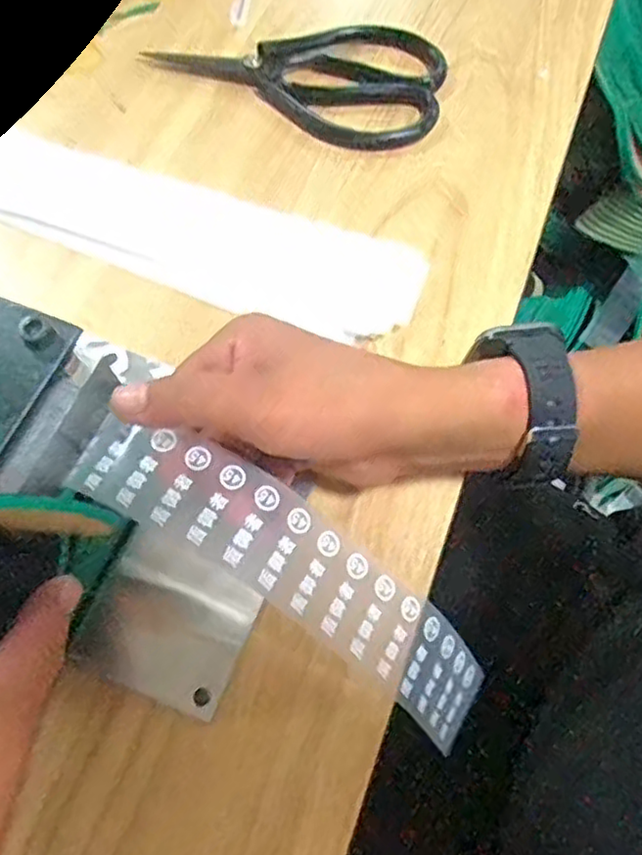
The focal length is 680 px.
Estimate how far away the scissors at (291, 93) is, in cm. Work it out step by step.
Edges: (143, 58), (445, 58)
Physical size across the line of sight ≈ 19.3 cm
Size in the image = 445 - 143 = 302 px
Distance from the camera = focal length × physical size / size in the image = 680 × 19.3 / 302 = 43.5 cm
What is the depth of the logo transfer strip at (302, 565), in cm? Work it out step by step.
Edges: (68, 486), (479, 691)
Physical size across the line of sight ≈ 19.7 cm
Size in the image = √((479 - 68)² + (691 - 486)²) = 459 px
Distance from the camera = focal length × physical size / size in the image = 680 × 19.7 / 459 = 29.2 cm
